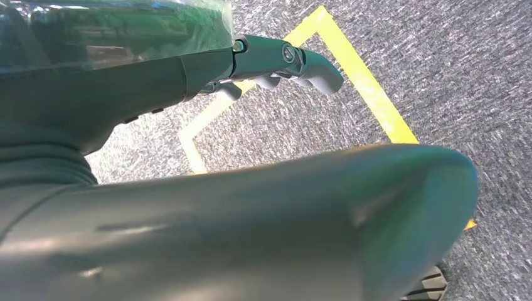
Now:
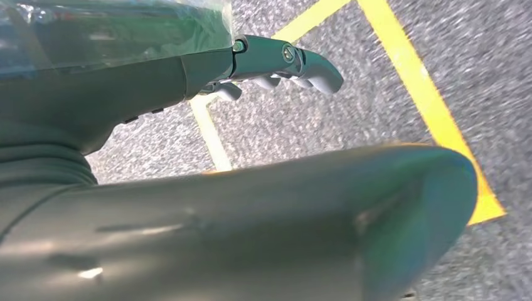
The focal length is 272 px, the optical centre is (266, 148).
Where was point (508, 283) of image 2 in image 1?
[488, 296]
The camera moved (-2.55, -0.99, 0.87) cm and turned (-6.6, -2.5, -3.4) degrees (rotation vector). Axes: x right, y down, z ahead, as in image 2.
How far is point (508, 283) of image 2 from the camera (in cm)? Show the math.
Match in image 1: (488, 296)
Lens distortion: small
Corrected for the turn = (488, 296) rotated by (6.6, 2.5, 3.4) degrees = (487, 275)
Disparity in x = 487 - 508 = -21 px
Pixels from centre = 487 - 266 = 221 px
Depth = (focal length × move right - pixels from centre × move ahead) / disparity = (272 × (-2.55) - 221 × 0.87) / (-21) = (-693.6 - 192.27) / (-21) = -885.87 / (-21) = 42.2 cm
